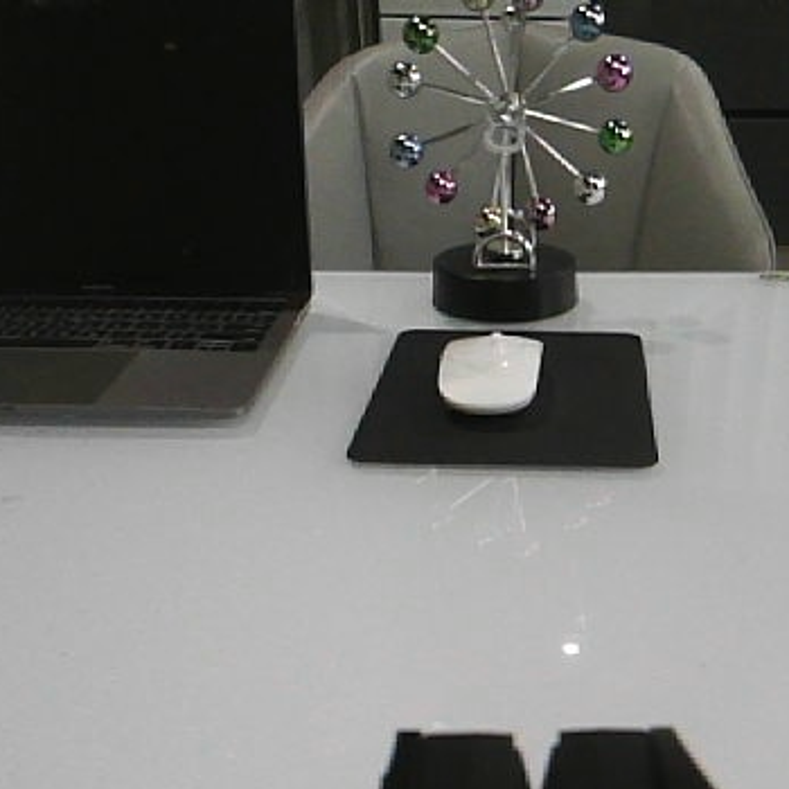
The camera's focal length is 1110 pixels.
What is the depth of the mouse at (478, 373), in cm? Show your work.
Real size ≈ 5.8 cm
Opposite edges: (438, 373), (539, 373)
Size in the image = 539 − 438 = 101 px
Distance = focal length × real size / size in the image = 1110 × 5.8 / 101 = 63.7 cm
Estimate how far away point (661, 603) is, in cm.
46.2
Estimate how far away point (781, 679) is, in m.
0.417
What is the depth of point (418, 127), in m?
0.992
